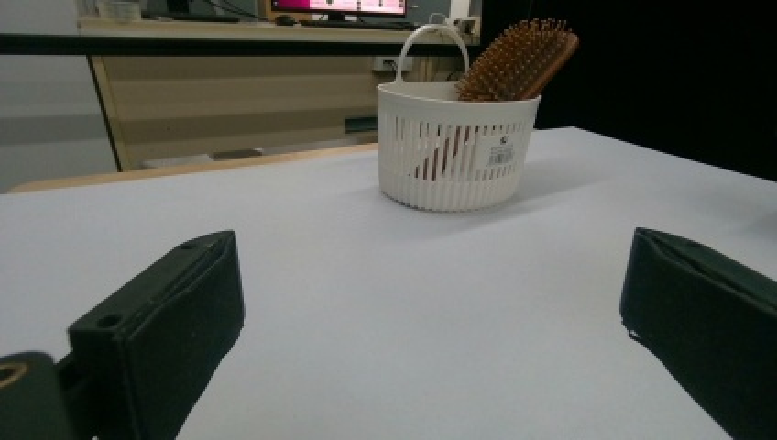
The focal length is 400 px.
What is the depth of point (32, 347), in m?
0.20
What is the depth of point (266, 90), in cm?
140.5
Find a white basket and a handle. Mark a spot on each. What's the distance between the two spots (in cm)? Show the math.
White basket: pixel (451, 142), depth ~ 33.1 cm
Handle: pixel (427, 28), depth ~ 39.0 cm
Difference in the image plane ~ 12.5 cm
Depth difference = 39.0 - 33.1 = 5.9 cm
Straight-line distance = sqrt(difference in the image plane**2 + depth difference**2) = sqrt(12.5**2 + 5.9**2) = 13.8 cm
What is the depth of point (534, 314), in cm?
24.4
